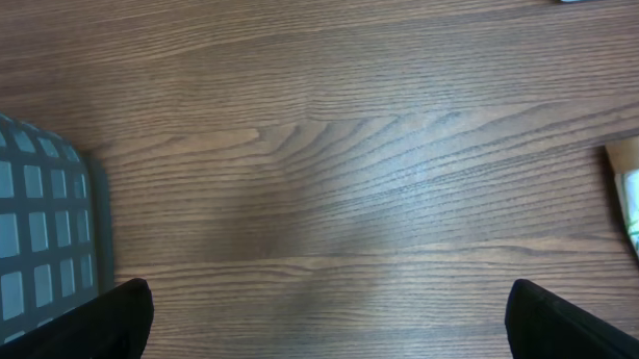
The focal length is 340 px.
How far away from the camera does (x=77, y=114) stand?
1.110 ft

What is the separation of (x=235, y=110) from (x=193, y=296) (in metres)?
0.180

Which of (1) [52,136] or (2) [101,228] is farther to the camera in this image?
(2) [101,228]

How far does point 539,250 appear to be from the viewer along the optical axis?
29.5 cm

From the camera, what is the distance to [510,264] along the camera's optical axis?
0.297 m

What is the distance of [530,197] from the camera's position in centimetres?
29.9

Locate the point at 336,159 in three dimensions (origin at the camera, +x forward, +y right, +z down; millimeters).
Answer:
(315, 16, -18)

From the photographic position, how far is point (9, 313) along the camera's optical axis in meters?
0.200

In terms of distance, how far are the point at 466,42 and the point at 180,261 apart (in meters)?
0.339

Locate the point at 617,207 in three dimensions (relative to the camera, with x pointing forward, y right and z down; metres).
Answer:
(0.292, 0.264, 0.025)

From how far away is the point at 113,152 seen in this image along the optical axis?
333 mm

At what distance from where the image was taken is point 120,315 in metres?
0.081

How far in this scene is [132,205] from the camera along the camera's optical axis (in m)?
0.328

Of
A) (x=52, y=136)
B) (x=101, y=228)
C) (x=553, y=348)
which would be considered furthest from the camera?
(x=101, y=228)

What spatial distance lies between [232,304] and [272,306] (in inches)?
1.47

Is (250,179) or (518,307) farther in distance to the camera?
(250,179)

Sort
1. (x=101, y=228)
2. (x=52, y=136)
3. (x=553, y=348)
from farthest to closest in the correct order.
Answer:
(x=101, y=228)
(x=52, y=136)
(x=553, y=348)

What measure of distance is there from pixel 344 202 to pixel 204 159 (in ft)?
0.460

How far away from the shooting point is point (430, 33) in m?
0.315

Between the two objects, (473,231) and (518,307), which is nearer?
(518,307)

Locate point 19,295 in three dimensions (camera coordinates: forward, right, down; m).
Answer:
(0.208, -0.184, 0.071)

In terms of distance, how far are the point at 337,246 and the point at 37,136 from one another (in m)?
0.253

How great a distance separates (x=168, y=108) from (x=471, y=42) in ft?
0.974
